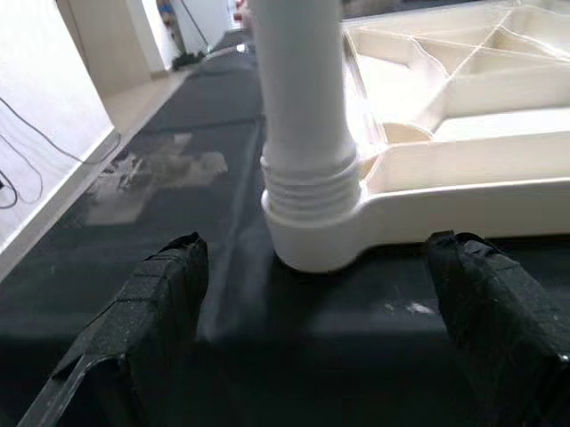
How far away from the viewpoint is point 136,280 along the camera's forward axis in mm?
76

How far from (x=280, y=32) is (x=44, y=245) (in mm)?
178

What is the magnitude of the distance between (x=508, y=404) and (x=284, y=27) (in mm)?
115

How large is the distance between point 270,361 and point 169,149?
190 mm

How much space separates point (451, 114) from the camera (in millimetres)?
259

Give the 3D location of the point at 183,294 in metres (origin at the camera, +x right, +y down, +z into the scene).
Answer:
(-0.024, 0.019, 0.082)

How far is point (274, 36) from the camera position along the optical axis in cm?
11.9

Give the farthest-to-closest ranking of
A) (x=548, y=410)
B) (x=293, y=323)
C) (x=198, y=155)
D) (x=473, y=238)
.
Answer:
(x=198, y=155), (x=293, y=323), (x=473, y=238), (x=548, y=410)

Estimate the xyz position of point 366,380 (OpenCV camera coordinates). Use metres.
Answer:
(0.032, 0.070, 0.147)

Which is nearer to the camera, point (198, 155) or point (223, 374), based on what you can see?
point (223, 374)

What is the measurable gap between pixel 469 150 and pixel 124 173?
0.730 feet

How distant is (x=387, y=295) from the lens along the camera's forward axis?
0.153 m

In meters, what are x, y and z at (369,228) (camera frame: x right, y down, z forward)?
(0.038, 0.008, 0.165)

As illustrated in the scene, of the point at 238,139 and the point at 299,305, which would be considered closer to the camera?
the point at 299,305

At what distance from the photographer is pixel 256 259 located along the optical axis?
17.9 centimetres

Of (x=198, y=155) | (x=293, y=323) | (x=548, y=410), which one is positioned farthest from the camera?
(x=198, y=155)

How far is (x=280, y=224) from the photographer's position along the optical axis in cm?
15.8

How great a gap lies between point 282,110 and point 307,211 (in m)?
0.042

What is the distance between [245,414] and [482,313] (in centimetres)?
12.2

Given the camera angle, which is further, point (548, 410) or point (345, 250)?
point (345, 250)

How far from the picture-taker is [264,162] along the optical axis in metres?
0.152

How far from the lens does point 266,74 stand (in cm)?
13.0

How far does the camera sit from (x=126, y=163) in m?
0.272
